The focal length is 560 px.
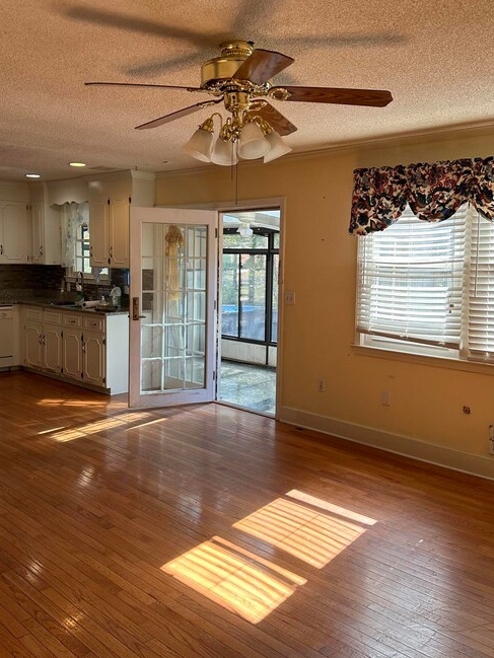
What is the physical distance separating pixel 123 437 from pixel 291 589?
95.4 inches

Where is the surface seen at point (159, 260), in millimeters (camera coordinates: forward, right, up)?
(5559, -881, 700)

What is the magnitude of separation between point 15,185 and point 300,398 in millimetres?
4932

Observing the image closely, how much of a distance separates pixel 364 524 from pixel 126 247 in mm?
4044

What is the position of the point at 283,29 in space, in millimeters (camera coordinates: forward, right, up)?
(2189, 148, 1212)

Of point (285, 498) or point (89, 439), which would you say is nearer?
point (285, 498)

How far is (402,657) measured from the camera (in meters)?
2.26

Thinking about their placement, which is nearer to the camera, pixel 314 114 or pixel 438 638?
pixel 438 638

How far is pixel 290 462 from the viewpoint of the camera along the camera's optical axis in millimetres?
4273

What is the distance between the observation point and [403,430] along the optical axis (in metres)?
4.50

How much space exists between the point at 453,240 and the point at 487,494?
5.84ft

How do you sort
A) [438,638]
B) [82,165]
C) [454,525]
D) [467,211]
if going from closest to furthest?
[438,638], [454,525], [467,211], [82,165]

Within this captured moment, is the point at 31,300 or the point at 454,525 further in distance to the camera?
the point at 31,300

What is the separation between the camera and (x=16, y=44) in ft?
7.84

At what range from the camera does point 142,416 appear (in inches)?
212

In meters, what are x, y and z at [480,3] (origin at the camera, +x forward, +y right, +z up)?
(1.96, 0.85, 1.18)

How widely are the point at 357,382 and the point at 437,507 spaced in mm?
1357

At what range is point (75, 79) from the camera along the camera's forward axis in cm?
286

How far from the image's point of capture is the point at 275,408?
550 centimetres

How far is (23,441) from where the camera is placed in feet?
15.1

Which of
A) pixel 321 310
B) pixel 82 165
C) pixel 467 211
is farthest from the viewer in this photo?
pixel 82 165

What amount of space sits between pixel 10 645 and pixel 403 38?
9.66ft

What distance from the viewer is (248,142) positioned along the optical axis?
235cm
